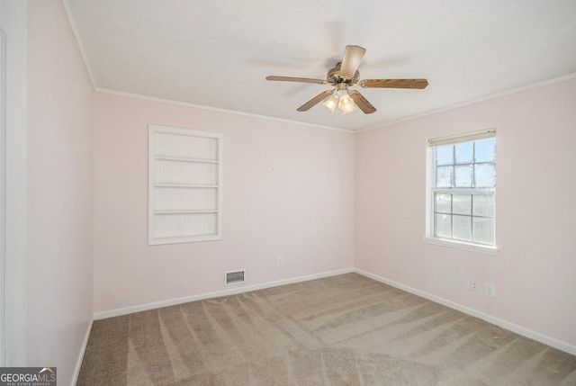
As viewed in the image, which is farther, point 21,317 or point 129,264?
point 129,264

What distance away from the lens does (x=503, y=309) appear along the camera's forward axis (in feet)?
9.09

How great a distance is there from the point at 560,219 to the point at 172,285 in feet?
13.5

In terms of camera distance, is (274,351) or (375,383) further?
(274,351)

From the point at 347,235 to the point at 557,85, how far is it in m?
3.16

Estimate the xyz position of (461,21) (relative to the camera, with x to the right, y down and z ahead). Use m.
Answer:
(1.10, -1.09, 1.66)

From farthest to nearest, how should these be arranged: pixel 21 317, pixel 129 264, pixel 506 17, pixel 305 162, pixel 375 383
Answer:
1. pixel 305 162
2. pixel 129 264
3. pixel 375 383
4. pixel 506 17
5. pixel 21 317

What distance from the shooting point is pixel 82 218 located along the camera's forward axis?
221 cm

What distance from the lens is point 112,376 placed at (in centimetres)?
196

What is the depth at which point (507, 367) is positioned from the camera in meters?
2.12

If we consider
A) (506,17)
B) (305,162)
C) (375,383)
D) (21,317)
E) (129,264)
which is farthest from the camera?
(305,162)

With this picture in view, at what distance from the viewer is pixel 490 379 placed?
78.4 inches

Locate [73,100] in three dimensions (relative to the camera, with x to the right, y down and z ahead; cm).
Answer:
(-154, -67, 187)

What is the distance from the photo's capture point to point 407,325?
279 centimetres

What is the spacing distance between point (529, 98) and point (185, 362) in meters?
4.03

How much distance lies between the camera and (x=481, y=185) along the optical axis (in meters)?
3.05

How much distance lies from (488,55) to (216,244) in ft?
11.2

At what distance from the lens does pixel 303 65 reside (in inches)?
87.8

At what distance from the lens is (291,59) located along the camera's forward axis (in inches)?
84.6

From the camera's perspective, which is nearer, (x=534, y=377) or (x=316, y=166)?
(x=534, y=377)

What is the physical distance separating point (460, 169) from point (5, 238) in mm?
3987

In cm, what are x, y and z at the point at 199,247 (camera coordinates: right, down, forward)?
(-115, 71, 338)

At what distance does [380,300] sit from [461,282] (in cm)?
98
